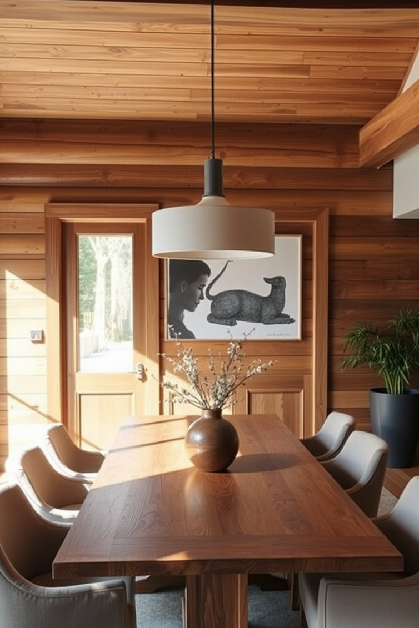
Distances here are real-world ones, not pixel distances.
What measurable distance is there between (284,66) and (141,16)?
2.04 m

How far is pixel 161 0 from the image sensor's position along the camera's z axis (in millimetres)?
2977

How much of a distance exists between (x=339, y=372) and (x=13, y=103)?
3.43m

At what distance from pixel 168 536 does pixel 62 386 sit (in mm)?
3602

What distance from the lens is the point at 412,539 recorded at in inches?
93.9

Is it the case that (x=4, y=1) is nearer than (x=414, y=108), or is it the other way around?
(x=4, y=1)

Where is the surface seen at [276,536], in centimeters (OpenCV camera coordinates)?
(21, 70, 205)

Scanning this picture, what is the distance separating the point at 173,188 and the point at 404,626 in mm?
4112

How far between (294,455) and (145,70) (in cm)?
318

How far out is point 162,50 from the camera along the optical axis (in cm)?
476

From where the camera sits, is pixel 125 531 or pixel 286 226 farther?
pixel 286 226

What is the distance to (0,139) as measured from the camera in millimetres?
5324

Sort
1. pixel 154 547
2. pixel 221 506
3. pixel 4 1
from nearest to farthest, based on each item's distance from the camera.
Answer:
pixel 154 547 → pixel 221 506 → pixel 4 1

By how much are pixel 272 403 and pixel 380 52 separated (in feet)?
9.30

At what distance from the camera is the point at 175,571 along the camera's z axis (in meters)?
1.90

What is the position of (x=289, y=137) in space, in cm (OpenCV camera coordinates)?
(65, -143, 545)

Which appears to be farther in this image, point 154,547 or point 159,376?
point 159,376

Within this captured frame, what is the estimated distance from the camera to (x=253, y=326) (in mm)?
5601

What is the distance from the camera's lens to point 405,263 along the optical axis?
5698 mm

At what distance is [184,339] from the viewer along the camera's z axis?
5.53m

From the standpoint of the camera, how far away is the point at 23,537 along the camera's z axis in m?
2.43

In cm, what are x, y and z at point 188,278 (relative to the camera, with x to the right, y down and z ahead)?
(-17, -30, 554)

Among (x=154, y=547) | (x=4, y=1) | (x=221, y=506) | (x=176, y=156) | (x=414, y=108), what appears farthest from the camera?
(x=176, y=156)
